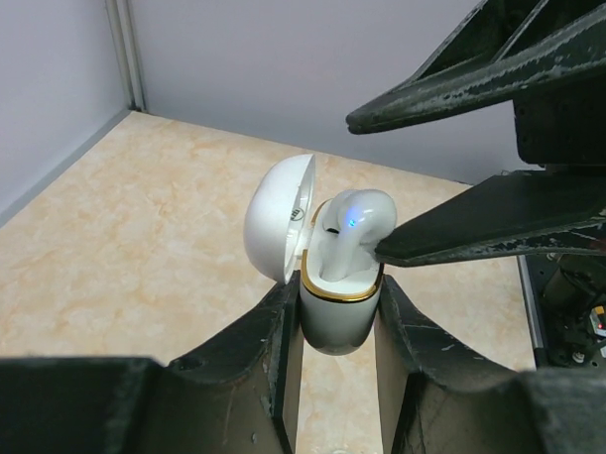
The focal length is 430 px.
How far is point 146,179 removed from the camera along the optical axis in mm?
687

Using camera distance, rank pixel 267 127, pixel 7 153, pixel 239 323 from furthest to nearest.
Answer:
pixel 267 127
pixel 7 153
pixel 239 323

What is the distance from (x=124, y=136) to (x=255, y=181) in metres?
0.254

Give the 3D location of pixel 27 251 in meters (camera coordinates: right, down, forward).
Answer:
(-0.347, 0.031, 0.566)

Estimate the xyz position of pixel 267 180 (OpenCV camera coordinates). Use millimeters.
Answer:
(-10, -13, 125)

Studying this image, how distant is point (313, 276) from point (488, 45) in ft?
0.304

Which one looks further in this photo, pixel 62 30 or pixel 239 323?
pixel 62 30

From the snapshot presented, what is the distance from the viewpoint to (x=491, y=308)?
1.822ft

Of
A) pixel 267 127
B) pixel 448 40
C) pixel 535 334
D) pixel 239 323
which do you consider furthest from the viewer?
pixel 267 127

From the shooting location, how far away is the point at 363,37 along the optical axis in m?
0.698

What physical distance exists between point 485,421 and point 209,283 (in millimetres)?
532

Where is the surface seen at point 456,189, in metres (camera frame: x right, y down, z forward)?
(0.275, -0.066, 0.746)

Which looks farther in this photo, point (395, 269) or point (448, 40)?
point (395, 269)

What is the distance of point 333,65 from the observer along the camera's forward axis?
742 millimetres

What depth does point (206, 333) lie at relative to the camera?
49.9 centimetres

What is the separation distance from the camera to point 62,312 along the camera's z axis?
0.504 m

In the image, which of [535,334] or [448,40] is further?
[535,334]

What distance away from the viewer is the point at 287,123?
838 millimetres

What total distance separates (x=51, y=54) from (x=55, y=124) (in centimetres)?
10.4

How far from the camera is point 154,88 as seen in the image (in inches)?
33.85

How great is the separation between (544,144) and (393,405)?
0.360 ft

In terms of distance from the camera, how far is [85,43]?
2.376 feet

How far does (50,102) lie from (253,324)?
2.360ft
